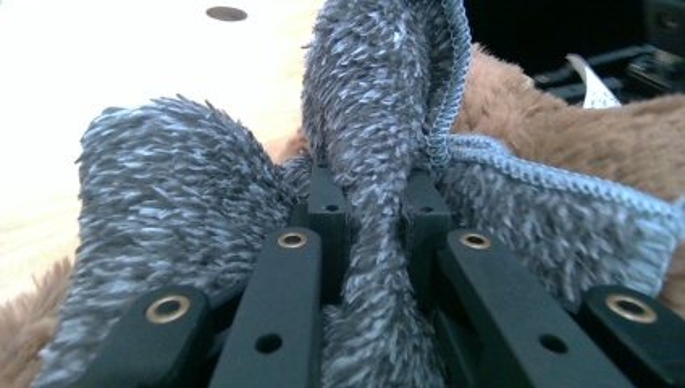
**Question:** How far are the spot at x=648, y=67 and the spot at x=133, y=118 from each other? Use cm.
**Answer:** 22.8

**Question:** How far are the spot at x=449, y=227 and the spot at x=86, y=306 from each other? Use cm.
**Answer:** 8.5

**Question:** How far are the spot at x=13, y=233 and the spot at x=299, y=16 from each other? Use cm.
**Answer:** 38.2

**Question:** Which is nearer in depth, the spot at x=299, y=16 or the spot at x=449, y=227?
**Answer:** spot at x=449, y=227

